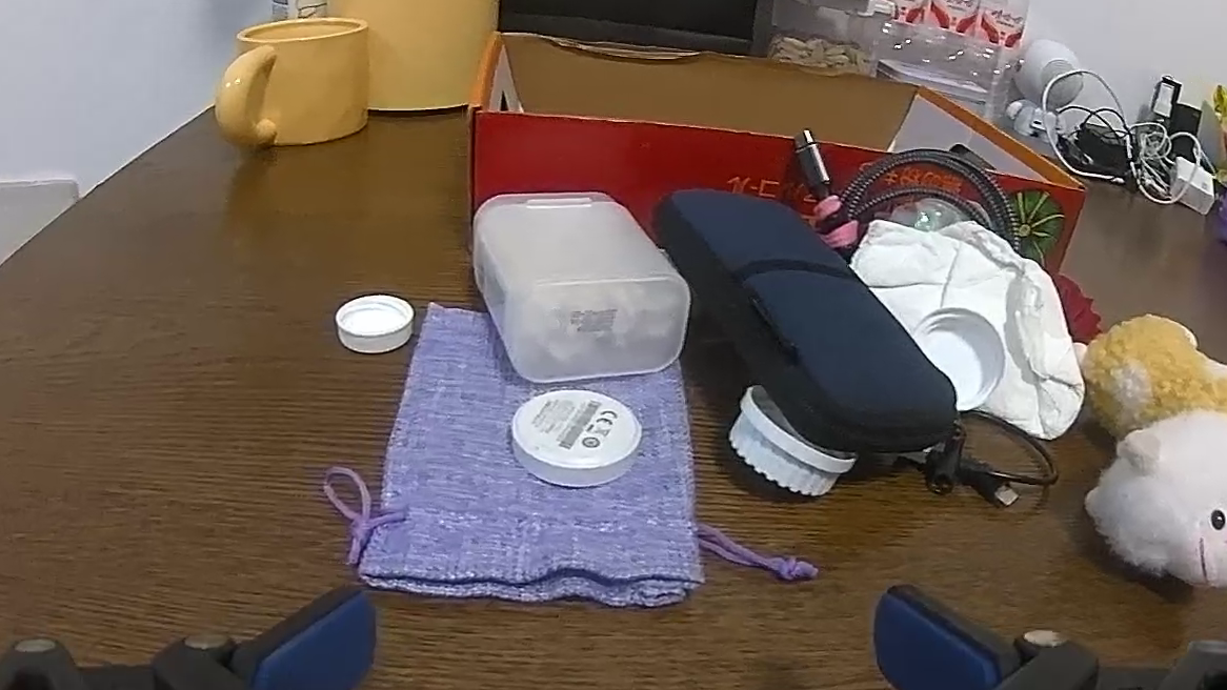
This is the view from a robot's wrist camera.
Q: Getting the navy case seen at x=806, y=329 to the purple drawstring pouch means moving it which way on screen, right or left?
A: left
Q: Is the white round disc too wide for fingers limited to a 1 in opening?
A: yep
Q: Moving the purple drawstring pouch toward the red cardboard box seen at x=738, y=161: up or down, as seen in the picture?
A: up
